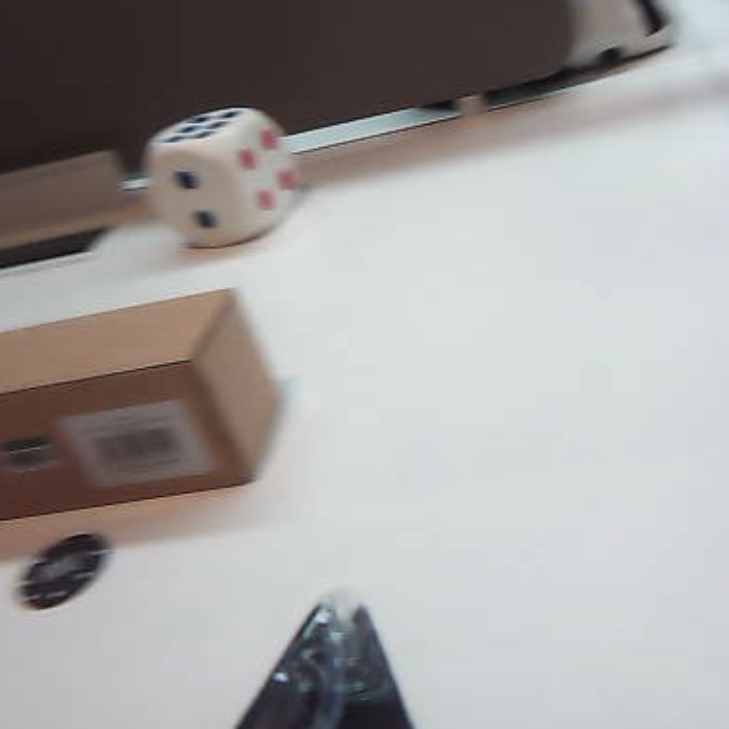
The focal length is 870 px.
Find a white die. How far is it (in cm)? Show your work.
Location: (224, 178)
Endpoints: (151, 200), (290, 154)
Apparent size = √((290 − 151)² + (200 − 154)²) = 146 px
Actual size ≈ 10.9 cm
Distance = focal length × actual size / apparent size = 870 × 10.9 / 146 = 65.0 cm
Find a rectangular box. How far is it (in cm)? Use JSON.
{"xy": [147, 400], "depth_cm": 37.7}
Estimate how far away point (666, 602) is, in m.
0.277
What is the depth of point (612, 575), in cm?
29.2
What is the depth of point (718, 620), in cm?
26.6
